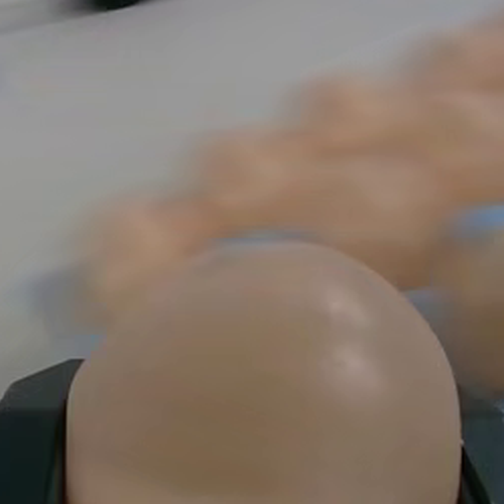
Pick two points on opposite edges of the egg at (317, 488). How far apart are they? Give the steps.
Physical size ~ 3.3 cm
Edge pixels: (67, 488), (456, 488)
Size in pixels = 456 - 67 = 389 px
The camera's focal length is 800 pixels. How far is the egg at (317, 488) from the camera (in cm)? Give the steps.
Distance = focal length * physical size / size in pixels = 800 * 3.3 / 389 = 6.8 cm
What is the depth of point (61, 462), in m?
0.072
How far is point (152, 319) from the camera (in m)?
0.072
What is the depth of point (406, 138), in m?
0.225
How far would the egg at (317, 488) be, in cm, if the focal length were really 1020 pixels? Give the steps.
Distance = focal length * physical size / size in pixels = 1020 * 3.3 / 389 = 8.7 cm
